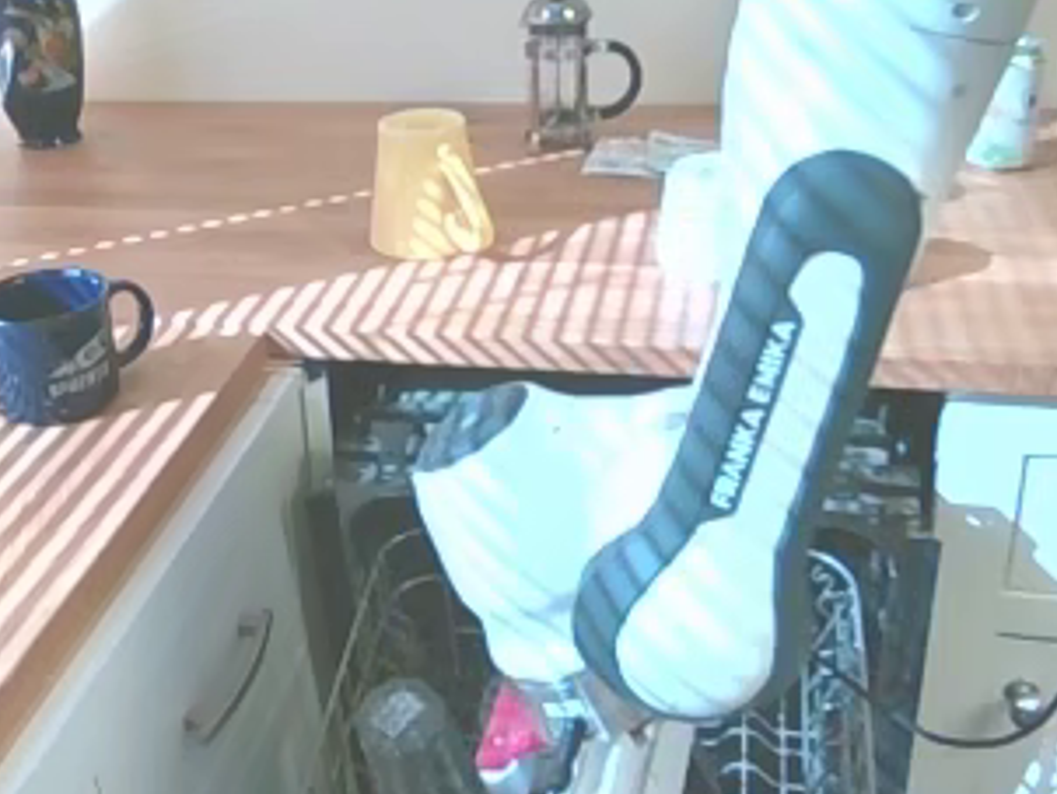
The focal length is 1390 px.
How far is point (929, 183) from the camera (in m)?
0.543
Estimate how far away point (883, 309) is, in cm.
53.8
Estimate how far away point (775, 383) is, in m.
0.548
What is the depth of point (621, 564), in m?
0.587
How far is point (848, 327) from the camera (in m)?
0.539
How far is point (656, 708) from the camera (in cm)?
59.6
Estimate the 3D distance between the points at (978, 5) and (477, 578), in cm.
34.7
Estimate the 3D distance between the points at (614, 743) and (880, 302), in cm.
29.6
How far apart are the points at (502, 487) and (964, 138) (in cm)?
25.9
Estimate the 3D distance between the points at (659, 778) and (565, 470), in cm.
19.4
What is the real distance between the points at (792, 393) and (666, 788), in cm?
30.2
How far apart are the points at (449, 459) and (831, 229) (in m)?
0.227
